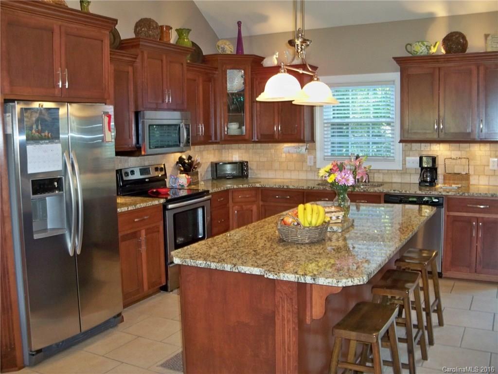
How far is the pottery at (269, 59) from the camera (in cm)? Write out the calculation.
Opposite edges: (261, 63), (278, 55)
True size ≈ 23.1 cm
Size in pixels = √((278 - 261)² + (63 - 55)²) = 19 px
Focal length ≈ 500 px
Distance = focal length · true size / size in pixels = 500 · 23.1 / 19 = 607.9 cm
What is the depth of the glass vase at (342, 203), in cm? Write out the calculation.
Opposite edges: (344, 189), (344, 218)
True size ≈ 20.2 cm
Size in pixels = 218 - 189 = 29 px
Distance = focal length · true size / size in pixels = 500 · 20.2 / 29 = 348.3 cm
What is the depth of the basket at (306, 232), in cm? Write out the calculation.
Opposite edges: (277, 230), (327, 232)
True size ≈ 29.6 cm
Size in pixels = √((327 - 277)² + (232 - 230)²) = 50 px
Distance = focal length · true size / size in pixels = 500 · 29.6 / 50 = 296.0 cm
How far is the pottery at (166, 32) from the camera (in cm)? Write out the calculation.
Opposite edges: (166, 25), (166, 42)
True size ≈ 18.9 cm
Size in pixels = 42 - 25 = 17 px
Distance = focal length · true size / size in pixels = 500 · 18.9 / 17 = 555.9 cm
